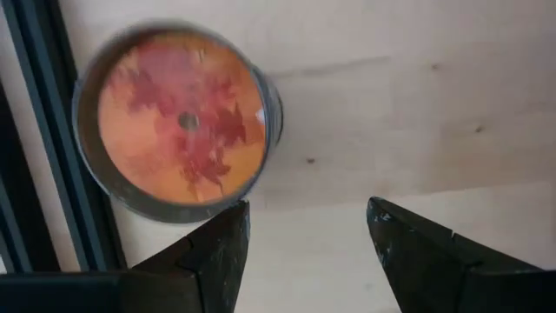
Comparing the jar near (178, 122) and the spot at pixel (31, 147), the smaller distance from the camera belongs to the jar near (178, 122).
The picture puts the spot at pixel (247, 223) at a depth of 9.9 cm.
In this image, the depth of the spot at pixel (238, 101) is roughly 11.2 cm.
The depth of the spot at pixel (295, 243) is 21.3 cm.
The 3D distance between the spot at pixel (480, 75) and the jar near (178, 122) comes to 18.7 cm.
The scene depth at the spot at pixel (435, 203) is 19.8 cm.
